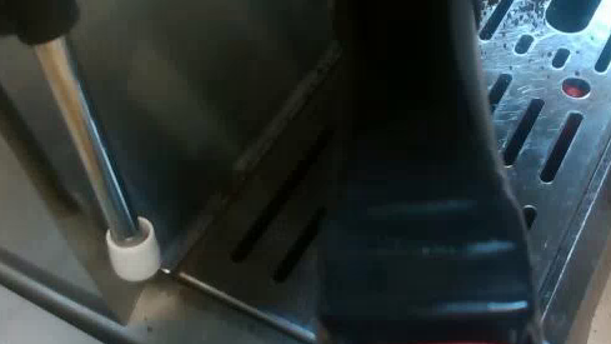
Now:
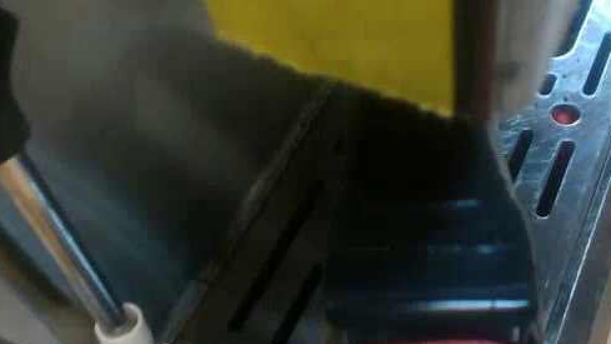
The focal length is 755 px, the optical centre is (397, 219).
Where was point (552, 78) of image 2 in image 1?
[566, 52]
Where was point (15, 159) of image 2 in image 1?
[60, 40]
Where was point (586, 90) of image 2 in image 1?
[598, 67]
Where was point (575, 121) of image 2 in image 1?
[584, 95]
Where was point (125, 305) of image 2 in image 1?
[138, 217]
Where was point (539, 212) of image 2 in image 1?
[543, 177]
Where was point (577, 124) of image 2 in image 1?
[587, 98]
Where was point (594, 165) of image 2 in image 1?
[599, 138]
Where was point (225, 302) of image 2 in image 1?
[229, 234]
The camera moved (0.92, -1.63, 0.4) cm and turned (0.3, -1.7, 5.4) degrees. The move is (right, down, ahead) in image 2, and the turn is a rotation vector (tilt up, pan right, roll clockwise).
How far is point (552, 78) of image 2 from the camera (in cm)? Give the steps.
Same point in image 1: (566, 52)
Lens distortion: small
With the camera's turn undone = (566, 52) rotated by (-0.3, 1.7, -5.4) degrees = (573, 39)
Shift in y = 39 − 78 = -39 px
Pixels from centre = 39 − 219 = -180 px
Depth = (focal length × move down − pixels from centre × move ahead) / shift = (755 × (-1.63) − (-180) × 0.4) / (-39) = (-1230.65 − (-72)) / (-39) = -1158.65 / (-39) = 29.7 cm
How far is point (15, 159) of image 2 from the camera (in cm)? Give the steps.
Same point in image 1: (60, 40)
Lens distortion: small
With the camera's turn undone = (60, 40) rotated by (-0.3, 1.7, -5.4) degrees = (72, 77)
Shift in y = 77 − 159 = -82 px
Pixels from centre = 77 − 219 = -142 px
Depth = (focal length × move down − pixels from centre × move ahead) / shift = (755 × (-1.63) − (-142) × 0.4) / (-82) = (-1230.65 − (-56.8)) / (-82) = -1173.85 / (-82) = 14.3 cm
